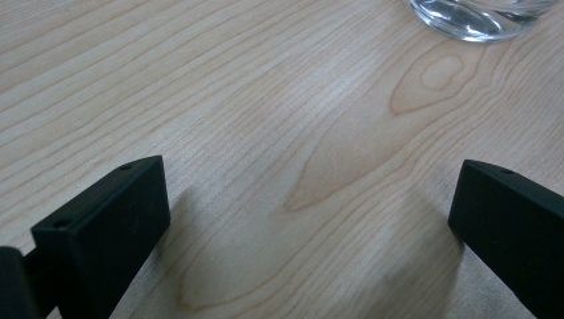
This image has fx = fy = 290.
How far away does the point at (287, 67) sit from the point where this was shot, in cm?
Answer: 12.3
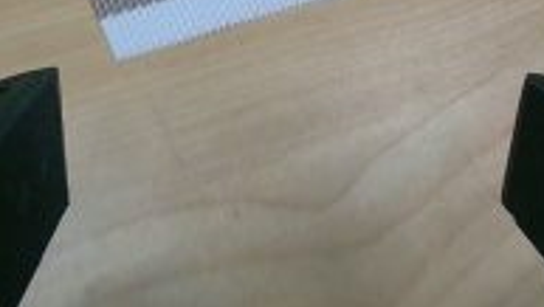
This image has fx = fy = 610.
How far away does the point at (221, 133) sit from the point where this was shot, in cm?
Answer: 14.2
